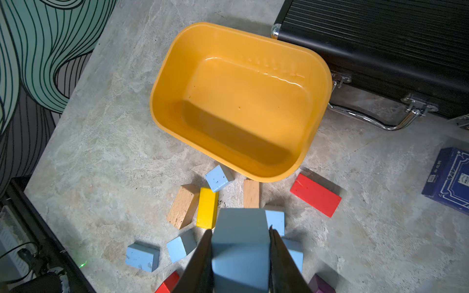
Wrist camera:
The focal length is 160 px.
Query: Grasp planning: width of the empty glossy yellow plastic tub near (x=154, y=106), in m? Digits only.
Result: 0.163
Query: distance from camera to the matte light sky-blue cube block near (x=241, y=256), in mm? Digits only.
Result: 75
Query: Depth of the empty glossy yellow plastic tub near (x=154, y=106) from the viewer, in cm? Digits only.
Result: 25.8
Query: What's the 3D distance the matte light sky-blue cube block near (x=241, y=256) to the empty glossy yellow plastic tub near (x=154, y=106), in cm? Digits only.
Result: 24.8
